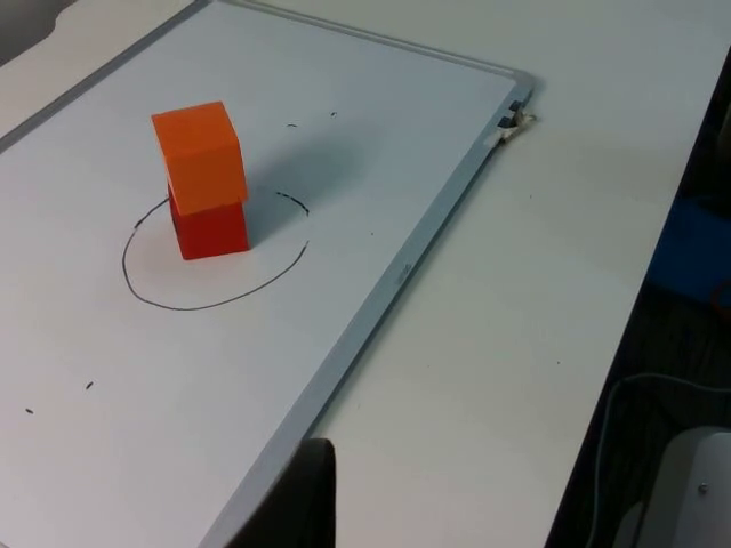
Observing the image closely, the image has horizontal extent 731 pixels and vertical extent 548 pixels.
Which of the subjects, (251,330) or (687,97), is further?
(687,97)

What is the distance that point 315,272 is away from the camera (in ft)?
1.71

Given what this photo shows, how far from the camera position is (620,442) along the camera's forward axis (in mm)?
1242

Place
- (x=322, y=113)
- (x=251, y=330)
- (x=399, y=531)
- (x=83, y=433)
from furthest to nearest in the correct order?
(x=322, y=113) → (x=251, y=330) → (x=83, y=433) → (x=399, y=531)

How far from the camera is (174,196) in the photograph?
18.79 inches

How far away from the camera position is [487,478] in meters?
0.42

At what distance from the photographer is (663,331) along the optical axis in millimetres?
1397

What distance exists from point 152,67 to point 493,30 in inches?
14.23

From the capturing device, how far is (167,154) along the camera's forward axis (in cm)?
45.2

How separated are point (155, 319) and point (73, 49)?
0.41m

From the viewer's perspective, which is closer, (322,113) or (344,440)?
(344,440)

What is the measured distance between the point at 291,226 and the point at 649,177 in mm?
306

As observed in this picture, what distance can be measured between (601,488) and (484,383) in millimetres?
837

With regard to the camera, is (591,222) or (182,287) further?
(591,222)

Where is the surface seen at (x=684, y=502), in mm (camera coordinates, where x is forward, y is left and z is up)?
(613, -273, -187)

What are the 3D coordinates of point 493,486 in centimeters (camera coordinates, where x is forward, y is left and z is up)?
(41.7, -7.4, -11.9)

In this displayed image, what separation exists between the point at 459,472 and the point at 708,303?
1190mm

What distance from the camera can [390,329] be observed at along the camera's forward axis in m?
0.49

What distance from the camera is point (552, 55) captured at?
73.0 cm

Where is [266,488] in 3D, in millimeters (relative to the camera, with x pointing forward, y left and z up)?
(410, 60, -117)

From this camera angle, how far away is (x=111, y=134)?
2.082 ft

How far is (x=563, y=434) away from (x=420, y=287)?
5.81 inches

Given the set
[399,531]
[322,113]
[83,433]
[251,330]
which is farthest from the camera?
[322,113]
